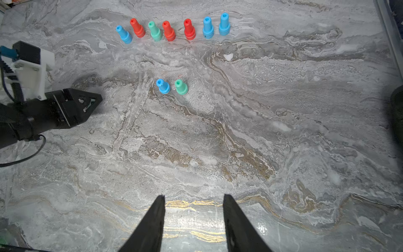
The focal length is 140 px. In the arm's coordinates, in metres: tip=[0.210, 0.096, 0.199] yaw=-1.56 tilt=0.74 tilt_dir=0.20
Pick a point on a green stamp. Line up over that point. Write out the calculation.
Green stamp: at (180, 87)
Spot straight below the gripper: (212, 177)
Gap right in the picture ≈ -0.061 m
Gap up in the picture ≈ 0.169 m
Picture right, in the arm's axes = (cos(yaw), sin(yaw)) = (cos(-1.56), sin(-1.56)) = (0.011, -1.000)
Picture up, in the arm's axes = (-sin(yaw), cos(yaw)) = (1.000, 0.011)
Move = gap right × picture right + gap up × picture up = -0.061 × (0.011, -1.000) + 0.169 × (1.000, 0.011) = (0.168, 0.063) m
Target = tip + move = (0.210, 0.096) + (0.168, 0.063) = (0.378, 0.159) m
Length of the move = √(0.168² + 0.063²) = 0.179 m
Lined up to begin with (within 0.02 m)? 0.179 ≥ 0.02, so no
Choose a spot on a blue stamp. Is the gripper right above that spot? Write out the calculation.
Blue stamp: at (162, 86)
Spot straight below the gripper: (212, 177)
Gap right in the picture ≈ -0.102 m
Gap up in the picture ≈ 0.175 m
Picture right, in the arm's axes = (cos(yaw), sin(yaw)) = (cos(-1.56), sin(-1.56)) = (0.011, -1.000)
Picture up, in the arm's axes = (-sin(yaw), cos(yaw)) = (1.000, 0.011)
Move = gap right × picture right + gap up × picture up = -0.102 × (0.011, -1.000) + 0.175 × (1.000, 0.011) = (0.174, 0.104) m
Target = tip + move = (0.210, 0.096) + (0.174, 0.104) = (0.384, 0.200) m
Length of the move = √(0.174² + 0.104²) = 0.203 m
Lined up (within 0.02 m)? 0.203 ≥ 0.02, so no
